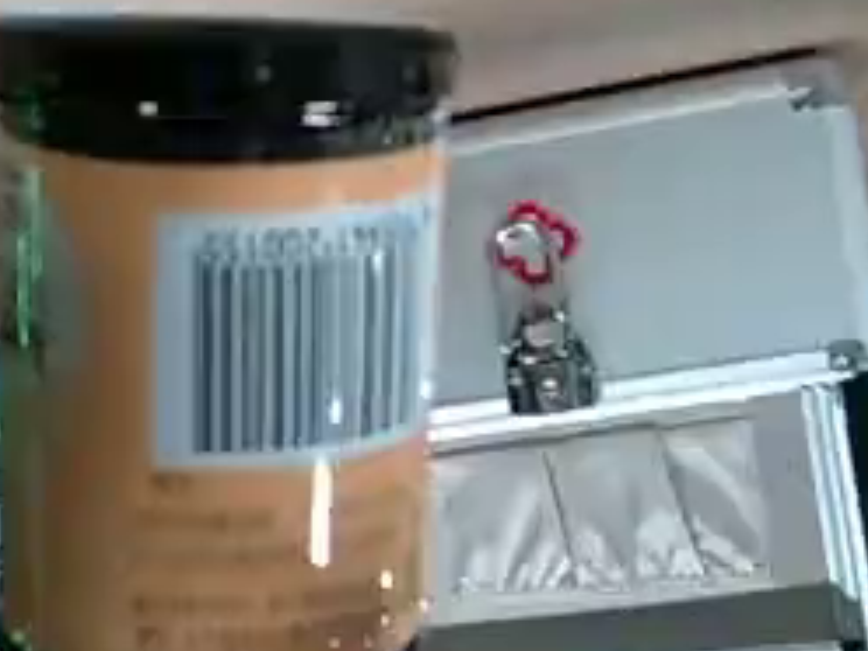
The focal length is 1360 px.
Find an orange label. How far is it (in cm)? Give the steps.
Pixel: (208, 327)
Opposite edges: (1, 416), (425, 416)
Span in pixels = 425 - 1 = 424 px
True span ≈ 3.7 cm
Distance = focal length × true span / span in pixels = 1360 × 3.7 / 424 = 11.9 cm
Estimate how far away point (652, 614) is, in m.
0.693
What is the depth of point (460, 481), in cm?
71.2
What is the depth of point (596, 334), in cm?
50.8
